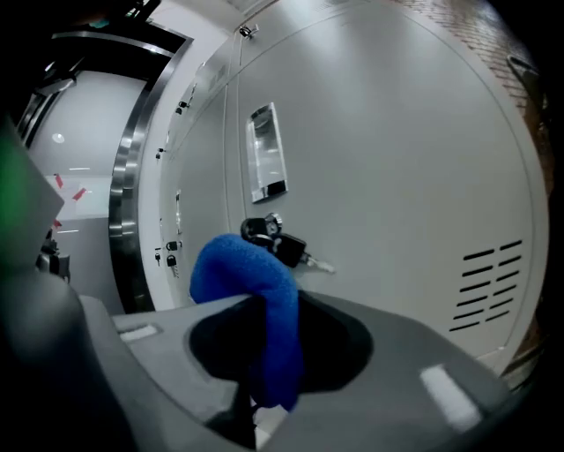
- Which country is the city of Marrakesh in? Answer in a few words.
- Morocco
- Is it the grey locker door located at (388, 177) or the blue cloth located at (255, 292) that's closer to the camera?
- the grey locker door
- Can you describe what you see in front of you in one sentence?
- My gripper is holding a blue cloth in front of a row of grey metal lockers with keys hanging from their locks.
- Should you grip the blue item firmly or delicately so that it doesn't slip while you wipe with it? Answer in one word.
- Firmly
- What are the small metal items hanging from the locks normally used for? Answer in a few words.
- Locking and unlocking doors
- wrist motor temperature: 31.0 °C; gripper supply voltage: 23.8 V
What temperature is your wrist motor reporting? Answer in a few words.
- 31.0 °C
